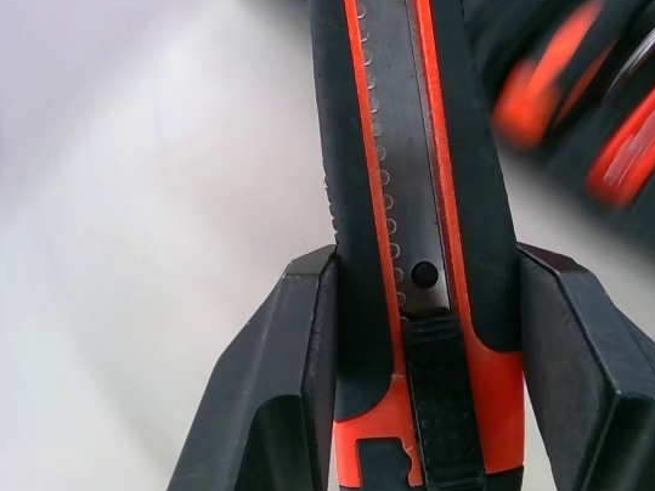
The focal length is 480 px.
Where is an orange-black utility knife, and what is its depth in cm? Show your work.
Pixel: (430, 398)
Opposite edges: (335, 228), (511, 218)
Size in pixels = √((511 − 335)² + (228 − 218)²) = 176 px
Actual size ≈ 3.2 cm
Distance = focal length × actual size ÷ size in pixels = 480 × 3.2 ÷ 176 = 8.7 cm
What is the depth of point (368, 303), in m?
0.085
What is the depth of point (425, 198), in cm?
8.7
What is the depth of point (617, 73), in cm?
17.0
